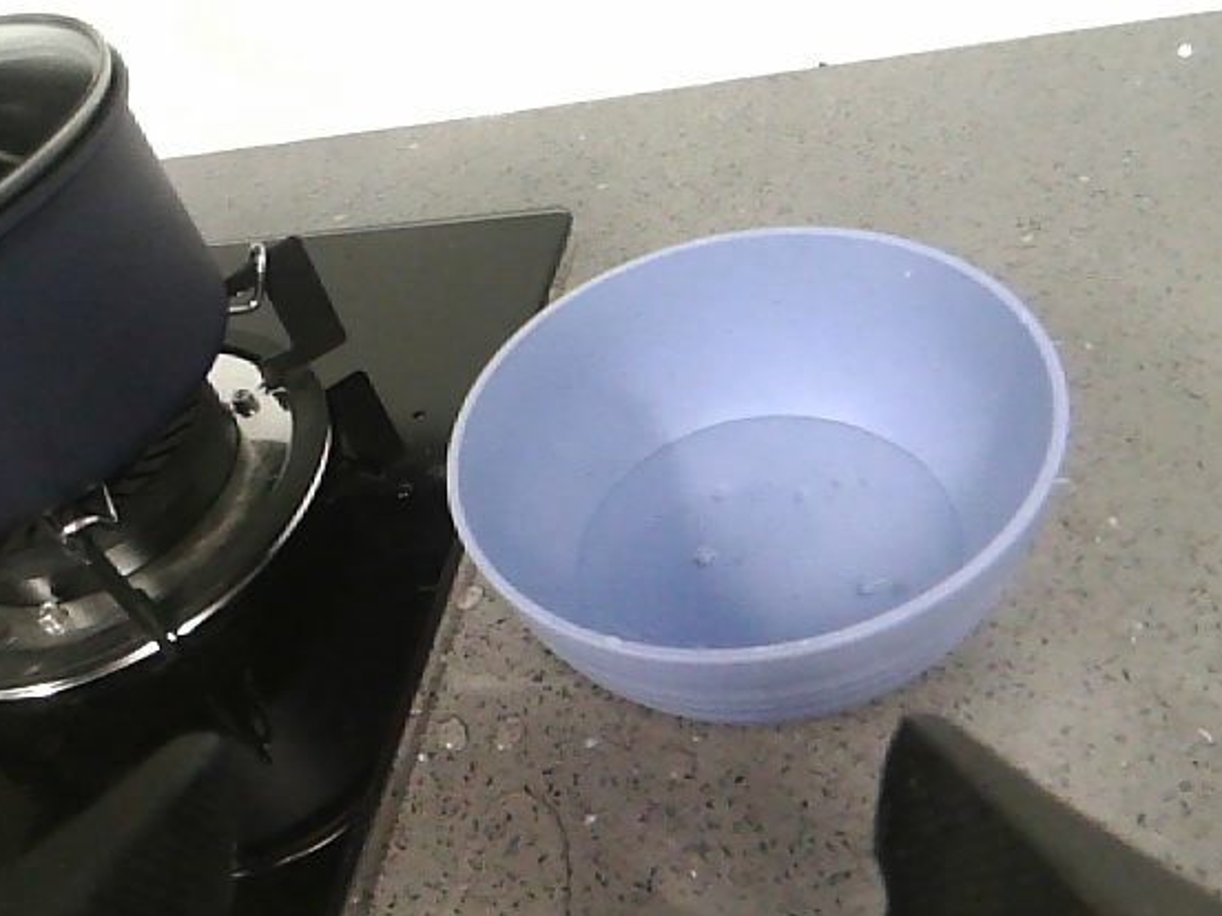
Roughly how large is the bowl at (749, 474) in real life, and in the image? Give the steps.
Physical span ≈ 13.9 cm
Edge pixels: (448, 474), (1054, 474)
Span in pixels = 1054 − 448 = 606 px
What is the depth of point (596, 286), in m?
0.312
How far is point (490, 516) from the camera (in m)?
0.279
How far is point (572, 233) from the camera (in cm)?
46.8
